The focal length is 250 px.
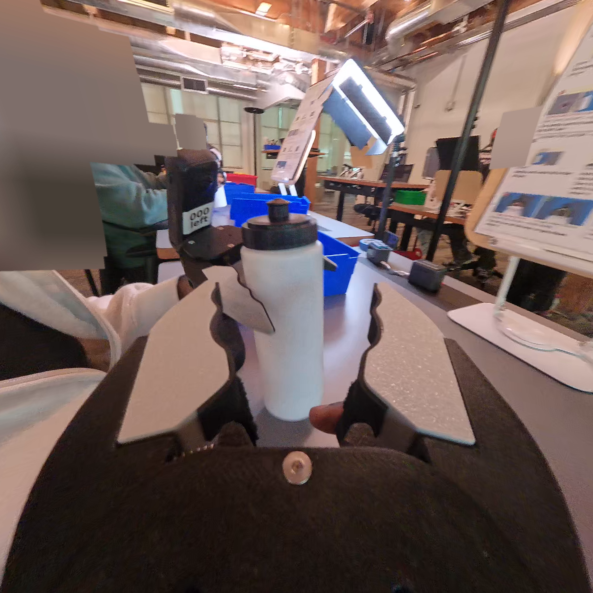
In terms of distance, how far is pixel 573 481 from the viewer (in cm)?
24.8

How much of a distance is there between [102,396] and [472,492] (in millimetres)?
91

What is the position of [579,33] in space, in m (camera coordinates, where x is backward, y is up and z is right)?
(-3.127, 3.310, 3.562)

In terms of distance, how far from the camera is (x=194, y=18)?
334.8cm

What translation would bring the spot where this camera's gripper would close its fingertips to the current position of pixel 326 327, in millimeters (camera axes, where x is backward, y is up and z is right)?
(-312, -65, 56)

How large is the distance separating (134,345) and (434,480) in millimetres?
91

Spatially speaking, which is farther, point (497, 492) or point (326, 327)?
point (326, 327)

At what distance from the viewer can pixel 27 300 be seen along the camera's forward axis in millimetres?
207

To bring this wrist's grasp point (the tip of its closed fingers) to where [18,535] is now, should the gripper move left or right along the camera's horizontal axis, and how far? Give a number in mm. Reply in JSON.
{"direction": "left", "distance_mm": 48}

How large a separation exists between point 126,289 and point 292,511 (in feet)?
1.110

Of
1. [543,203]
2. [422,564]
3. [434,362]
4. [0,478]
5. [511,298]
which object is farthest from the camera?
[511,298]

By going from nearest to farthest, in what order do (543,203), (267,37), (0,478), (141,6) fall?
(0,478), (543,203), (141,6), (267,37)

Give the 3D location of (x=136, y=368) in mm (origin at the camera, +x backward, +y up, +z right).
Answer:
(-75, -22, -49)

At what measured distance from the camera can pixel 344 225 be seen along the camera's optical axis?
3.557 feet

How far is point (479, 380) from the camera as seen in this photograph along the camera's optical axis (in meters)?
0.074

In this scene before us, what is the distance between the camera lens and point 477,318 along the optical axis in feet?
1.686

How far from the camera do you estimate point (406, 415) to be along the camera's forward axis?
64mm

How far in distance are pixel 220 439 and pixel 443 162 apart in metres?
2.271

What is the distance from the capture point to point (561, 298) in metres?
2.091

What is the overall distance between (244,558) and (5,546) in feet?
0.583

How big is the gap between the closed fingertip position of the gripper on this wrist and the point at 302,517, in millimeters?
111

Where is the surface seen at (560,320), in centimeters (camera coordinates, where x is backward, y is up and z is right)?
(-192.1, -18.2, 203.6)

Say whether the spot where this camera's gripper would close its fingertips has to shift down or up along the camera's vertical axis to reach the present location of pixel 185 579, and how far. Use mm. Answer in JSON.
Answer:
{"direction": "down", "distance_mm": 51}

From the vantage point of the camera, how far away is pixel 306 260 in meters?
0.191

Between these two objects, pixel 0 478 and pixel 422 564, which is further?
pixel 0 478

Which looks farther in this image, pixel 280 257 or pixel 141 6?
pixel 141 6

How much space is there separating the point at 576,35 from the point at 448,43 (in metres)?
1.520
